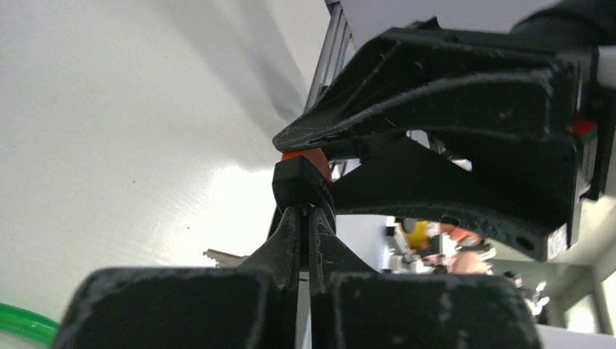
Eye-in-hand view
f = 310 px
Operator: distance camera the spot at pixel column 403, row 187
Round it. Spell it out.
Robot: Seven inches.
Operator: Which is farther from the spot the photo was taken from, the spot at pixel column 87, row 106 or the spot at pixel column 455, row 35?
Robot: The spot at pixel column 87, row 106.
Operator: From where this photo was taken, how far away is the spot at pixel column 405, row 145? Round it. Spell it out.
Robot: Eight inches.
